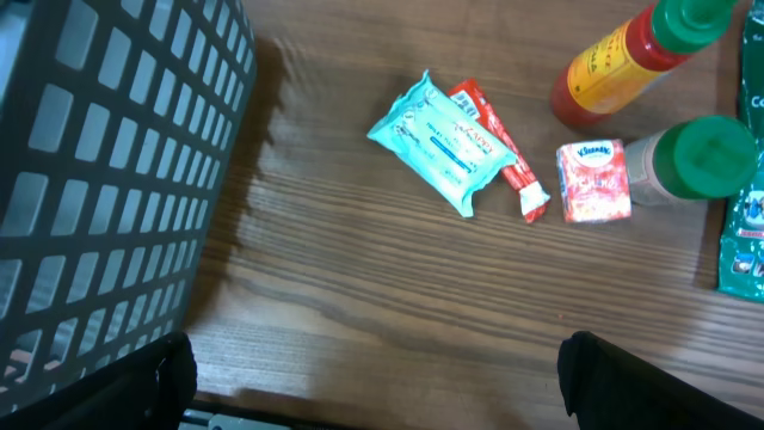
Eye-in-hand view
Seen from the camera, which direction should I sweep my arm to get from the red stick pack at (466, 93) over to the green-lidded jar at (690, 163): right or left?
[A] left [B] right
B
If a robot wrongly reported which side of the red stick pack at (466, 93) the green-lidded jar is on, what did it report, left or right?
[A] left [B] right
A
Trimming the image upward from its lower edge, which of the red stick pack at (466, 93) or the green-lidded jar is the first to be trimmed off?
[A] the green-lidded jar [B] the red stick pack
A
